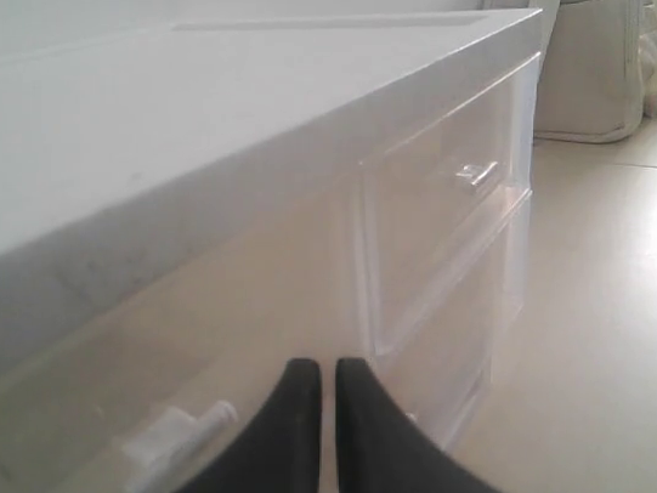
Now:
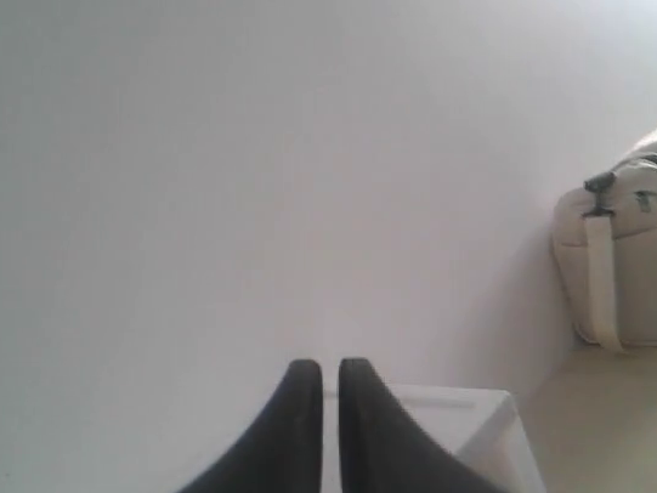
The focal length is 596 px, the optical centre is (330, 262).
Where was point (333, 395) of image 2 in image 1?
moved
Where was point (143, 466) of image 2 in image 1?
out of view
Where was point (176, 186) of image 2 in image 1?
out of view
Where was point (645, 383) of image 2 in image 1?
[552, 169]
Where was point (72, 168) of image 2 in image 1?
out of view
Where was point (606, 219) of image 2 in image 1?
out of view
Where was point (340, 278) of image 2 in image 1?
out of view
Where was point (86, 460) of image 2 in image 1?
out of view
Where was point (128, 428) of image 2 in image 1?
out of view
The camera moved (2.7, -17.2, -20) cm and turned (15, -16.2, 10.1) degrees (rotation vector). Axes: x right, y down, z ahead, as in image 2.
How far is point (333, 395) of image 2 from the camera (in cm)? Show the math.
Same point in image 1: it moved, so can't triangulate
Depth ≈ 9.6 cm
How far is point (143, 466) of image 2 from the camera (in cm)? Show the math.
Same point in image 1: out of view, so can't triangulate
Depth ≈ 52.0 cm
